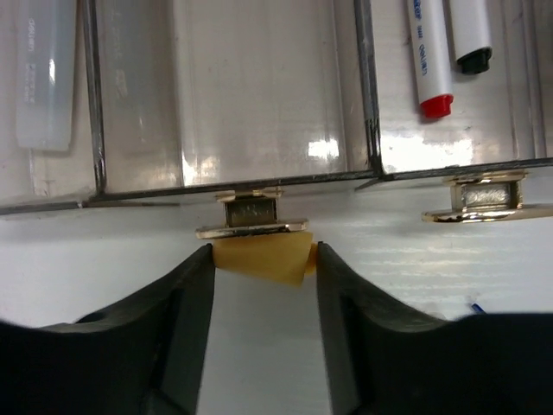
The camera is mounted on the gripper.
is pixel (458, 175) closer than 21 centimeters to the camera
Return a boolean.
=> true
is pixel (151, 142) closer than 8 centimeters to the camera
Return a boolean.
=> false
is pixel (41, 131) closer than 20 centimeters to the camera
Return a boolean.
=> true
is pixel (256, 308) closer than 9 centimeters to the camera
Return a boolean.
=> false
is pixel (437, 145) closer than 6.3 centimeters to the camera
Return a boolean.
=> false
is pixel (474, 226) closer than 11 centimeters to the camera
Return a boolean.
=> false
